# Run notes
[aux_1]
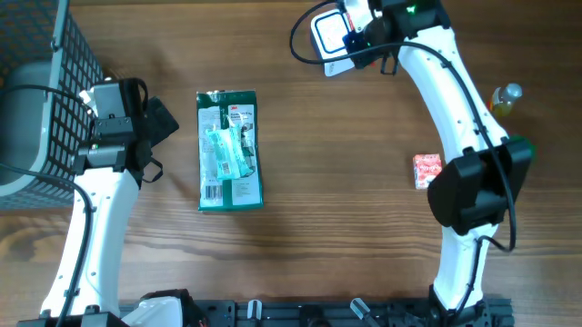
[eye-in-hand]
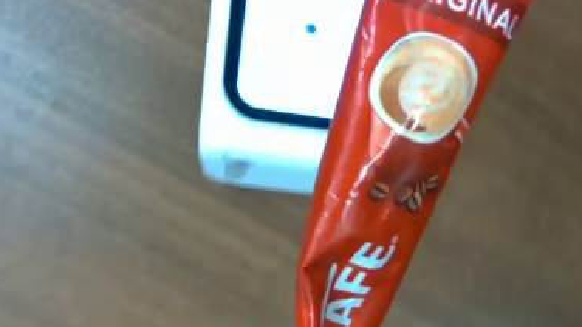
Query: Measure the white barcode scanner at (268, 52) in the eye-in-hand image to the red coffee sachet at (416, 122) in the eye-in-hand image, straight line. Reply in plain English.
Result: The white barcode scanner at (268, 52) in the eye-in-hand image and the red coffee sachet at (416, 122) in the eye-in-hand image are 13.6 centimeters apart.
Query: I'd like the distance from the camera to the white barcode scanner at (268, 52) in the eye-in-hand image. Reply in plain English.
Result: The camera's distance to the white barcode scanner at (268, 52) in the eye-in-hand image comes out to 20.6 centimeters.
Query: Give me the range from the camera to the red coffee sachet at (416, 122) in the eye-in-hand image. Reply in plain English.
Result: In camera coordinates, the red coffee sachet at (416, 122) in the eye-in-hand image has a depth of 7.9 centimeters.
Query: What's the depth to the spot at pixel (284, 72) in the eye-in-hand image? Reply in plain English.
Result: The distance from the camera to the spot at pixel (284, 72) in the eye-in-hand image is 20.8 centimeters.
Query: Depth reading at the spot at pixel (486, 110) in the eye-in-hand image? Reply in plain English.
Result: Looking through the camera, the spot at pixel (486, 110) in the eye-in-hand image is about 28.5 centimeters away.
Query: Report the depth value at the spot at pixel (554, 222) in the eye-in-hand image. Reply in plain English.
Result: The camera is separated from the spot at pixel (554, 222) in the eye-in-hand image by 28.2 centimeters.
